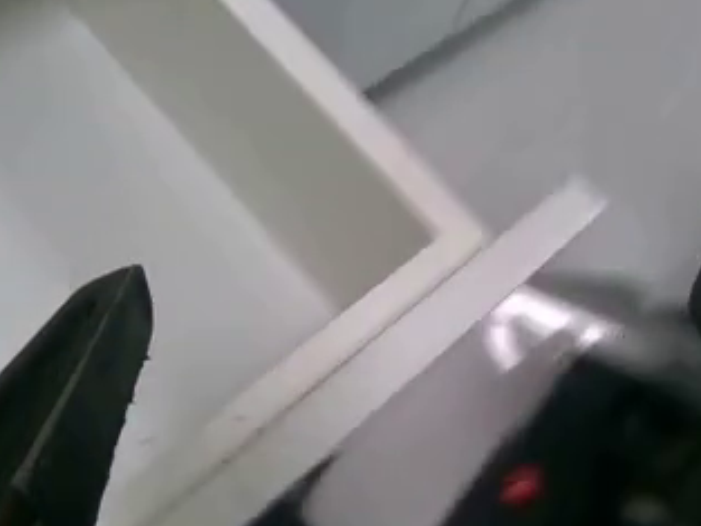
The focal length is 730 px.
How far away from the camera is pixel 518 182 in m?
0.954

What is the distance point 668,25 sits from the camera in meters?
1.085

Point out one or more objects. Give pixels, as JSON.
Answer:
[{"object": "drawer", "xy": [397, 245]}]

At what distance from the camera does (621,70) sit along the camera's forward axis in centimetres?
107.4

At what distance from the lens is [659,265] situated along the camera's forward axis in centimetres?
97.4

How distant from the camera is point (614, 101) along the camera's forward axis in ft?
3.456

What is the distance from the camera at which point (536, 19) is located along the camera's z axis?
3.513 feet

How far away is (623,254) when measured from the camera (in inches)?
37.44

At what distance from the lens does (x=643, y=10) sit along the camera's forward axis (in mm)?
1093

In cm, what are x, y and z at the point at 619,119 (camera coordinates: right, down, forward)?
(38.1, -20.2, 104.3)
